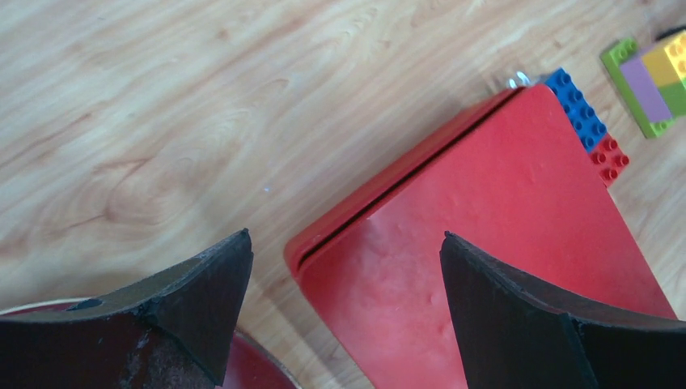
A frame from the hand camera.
Would the gripper still be short of the blue block at pixel <589, 127> after advancing 6.8 cm in the direction it points? Answer yes or no. yes
Left/right offset of the blue block at pixel <589, 127> with respect to the end effector (cm)? Roughly is fine. right: 18
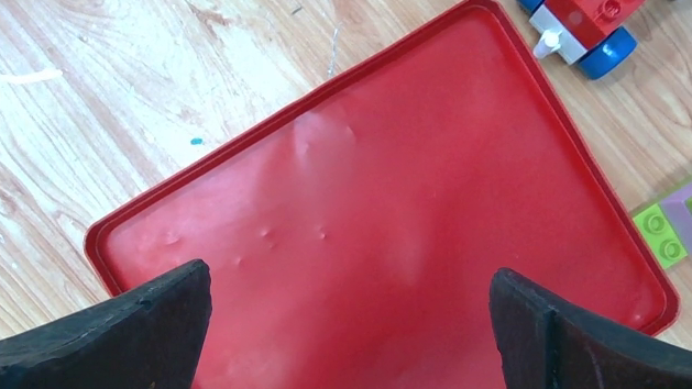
Would the gripper still be short of the toy car at pixel <578, 2> after advancing 20 cm in the direction it points? Answer yes or no. no
Left/right offset of the red lid at pixel <416, 181> with respect to the end effector (cm)? Roughly is fine. right: 3
